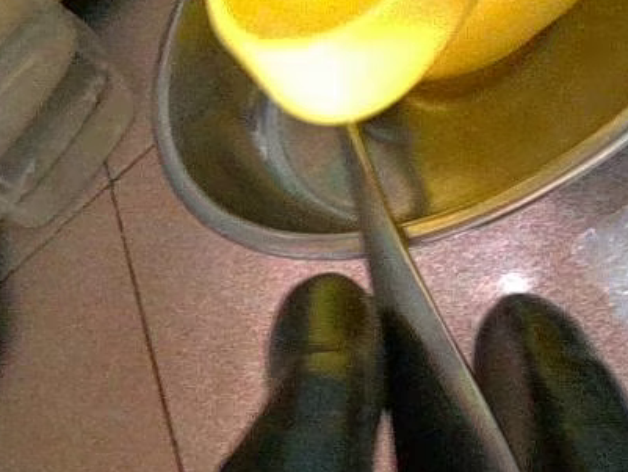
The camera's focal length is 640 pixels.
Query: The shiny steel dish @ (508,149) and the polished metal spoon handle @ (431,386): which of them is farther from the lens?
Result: shiny steel dish
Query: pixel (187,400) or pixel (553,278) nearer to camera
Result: pixel (553,278)
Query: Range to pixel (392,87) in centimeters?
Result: 10.4
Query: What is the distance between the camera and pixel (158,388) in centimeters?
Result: 18.5
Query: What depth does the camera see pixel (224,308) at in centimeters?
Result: 18.0
